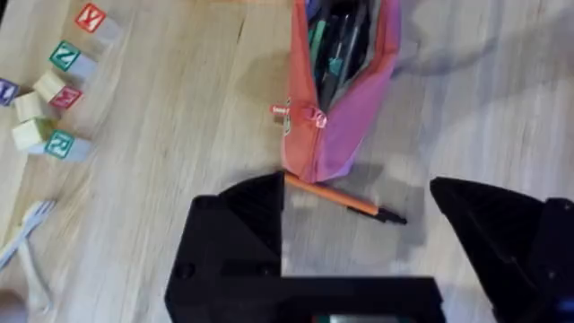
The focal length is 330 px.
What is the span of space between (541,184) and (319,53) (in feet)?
0.912

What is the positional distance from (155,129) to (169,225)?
0.116 m

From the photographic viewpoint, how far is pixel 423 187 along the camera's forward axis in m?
0.362

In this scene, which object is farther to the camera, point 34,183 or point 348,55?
point 34,183

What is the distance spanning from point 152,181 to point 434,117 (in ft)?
1.099

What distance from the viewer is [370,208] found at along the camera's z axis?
0.355 meters

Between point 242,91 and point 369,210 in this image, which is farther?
point 242,91

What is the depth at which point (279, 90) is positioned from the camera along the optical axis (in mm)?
388

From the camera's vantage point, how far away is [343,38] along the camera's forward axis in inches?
14.03

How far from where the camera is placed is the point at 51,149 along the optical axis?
0.373m

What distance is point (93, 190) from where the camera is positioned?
39.5 cm

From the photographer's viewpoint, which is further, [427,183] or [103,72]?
[103,72]

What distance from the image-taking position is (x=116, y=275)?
382 mm

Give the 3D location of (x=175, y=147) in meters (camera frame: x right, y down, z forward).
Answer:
(-0.131, -0.021, 0.391)

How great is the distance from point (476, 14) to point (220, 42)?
30.5 centimetres

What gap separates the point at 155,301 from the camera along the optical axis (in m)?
0.374

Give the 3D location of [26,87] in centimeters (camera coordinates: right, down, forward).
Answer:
(-32.8, -9.9, 41.6)

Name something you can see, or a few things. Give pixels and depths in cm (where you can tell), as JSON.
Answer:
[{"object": "orange pen", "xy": [345, 199], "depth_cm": 35.9}, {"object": "bag", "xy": [336, 99]}]
